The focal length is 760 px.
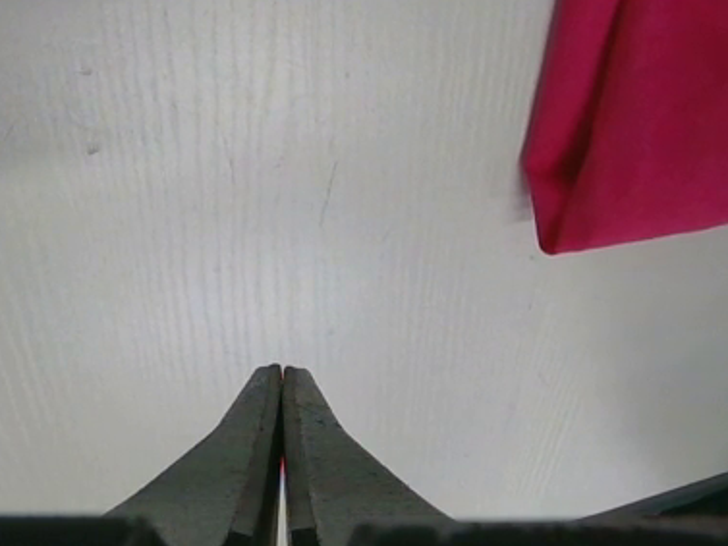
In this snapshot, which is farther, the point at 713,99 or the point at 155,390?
the point at 155,390

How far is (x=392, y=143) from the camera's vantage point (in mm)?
247

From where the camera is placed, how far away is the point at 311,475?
3.48 inches

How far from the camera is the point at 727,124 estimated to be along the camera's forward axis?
25.7 centimetres

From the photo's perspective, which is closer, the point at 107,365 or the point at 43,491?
the point at 107,365

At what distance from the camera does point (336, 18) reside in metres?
0.21

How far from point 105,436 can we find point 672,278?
0.25m

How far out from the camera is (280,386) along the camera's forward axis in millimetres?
128

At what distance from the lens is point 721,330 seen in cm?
39.4

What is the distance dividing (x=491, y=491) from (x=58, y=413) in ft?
0.79

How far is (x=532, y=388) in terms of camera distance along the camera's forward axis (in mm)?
364

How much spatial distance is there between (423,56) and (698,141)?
3.84 inches

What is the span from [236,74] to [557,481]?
314 millimetres

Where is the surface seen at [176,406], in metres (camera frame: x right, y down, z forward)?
(-0.071, 0.051, 0.282)

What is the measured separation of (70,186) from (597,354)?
0.26 metres

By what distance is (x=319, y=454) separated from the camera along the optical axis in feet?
0.31

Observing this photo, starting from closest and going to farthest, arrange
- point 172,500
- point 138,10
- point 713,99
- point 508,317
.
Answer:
point 172,500
point 138,10
point 713,99
point 508,317

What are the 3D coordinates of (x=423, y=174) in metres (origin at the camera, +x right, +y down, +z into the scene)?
(0.020, -0.033, 0.259)

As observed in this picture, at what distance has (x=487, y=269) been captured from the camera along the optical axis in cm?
30.0

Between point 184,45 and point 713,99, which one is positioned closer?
point 184,45

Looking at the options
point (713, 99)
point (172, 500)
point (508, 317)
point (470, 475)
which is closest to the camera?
point (172, 500)

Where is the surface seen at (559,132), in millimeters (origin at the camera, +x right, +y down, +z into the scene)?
(64, -46, 258)

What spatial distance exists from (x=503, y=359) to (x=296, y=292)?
0.378 ft
